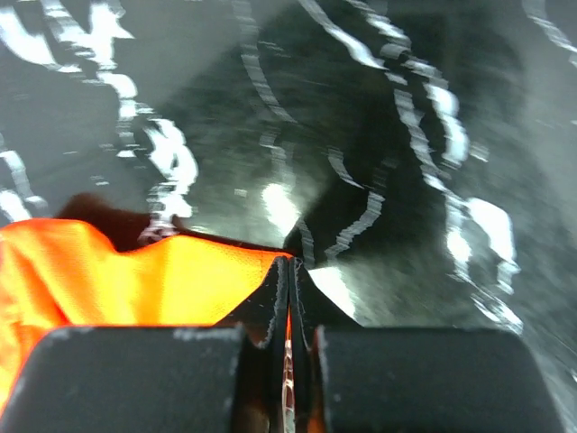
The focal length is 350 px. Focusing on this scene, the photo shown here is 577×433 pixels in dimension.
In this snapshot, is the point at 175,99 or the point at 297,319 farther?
the point at 175,99

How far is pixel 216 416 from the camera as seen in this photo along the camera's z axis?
0.099ft

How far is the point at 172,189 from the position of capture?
0.505 feet

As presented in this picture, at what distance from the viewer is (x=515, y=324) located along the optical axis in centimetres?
13.9

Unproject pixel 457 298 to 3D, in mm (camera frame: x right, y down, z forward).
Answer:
(66, 31, 140)

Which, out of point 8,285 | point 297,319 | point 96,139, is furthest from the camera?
point 8,285

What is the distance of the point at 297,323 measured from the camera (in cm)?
8.4

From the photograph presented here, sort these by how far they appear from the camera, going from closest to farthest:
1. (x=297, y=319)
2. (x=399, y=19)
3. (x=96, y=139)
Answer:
(x=297, y=319) → (x=399, y=19) → (x=96, y=139)

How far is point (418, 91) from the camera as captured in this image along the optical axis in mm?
113

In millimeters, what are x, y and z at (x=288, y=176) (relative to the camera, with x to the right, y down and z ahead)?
(-1, -17, 137)

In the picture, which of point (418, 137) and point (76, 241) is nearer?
point (418, 137)

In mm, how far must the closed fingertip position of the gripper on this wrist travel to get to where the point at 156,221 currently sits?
66

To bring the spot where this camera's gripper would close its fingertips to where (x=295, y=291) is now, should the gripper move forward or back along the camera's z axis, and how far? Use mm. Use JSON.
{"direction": "back", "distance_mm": 43}

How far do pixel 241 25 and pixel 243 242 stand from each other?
0.276 feet

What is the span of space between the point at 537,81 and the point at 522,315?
3.40 inches

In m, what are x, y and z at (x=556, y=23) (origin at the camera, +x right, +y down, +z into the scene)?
(0.073, -0.055, 0.097)

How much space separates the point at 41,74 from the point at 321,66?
0.119 metres

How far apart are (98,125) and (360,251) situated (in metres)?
0.122

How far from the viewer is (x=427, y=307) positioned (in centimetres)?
14.6

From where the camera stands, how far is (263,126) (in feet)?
0.431

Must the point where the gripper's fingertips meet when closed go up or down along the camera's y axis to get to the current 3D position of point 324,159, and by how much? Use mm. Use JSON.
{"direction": "up", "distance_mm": 42}

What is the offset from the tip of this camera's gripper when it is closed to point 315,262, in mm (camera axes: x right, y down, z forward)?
(12, -2, 1)

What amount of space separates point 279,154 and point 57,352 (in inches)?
4.31

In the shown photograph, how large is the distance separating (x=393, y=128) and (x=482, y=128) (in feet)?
0.091

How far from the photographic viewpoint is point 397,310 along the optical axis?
0.150 metres

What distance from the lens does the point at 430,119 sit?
11.5 centimetres

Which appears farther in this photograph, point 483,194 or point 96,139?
point 96,139
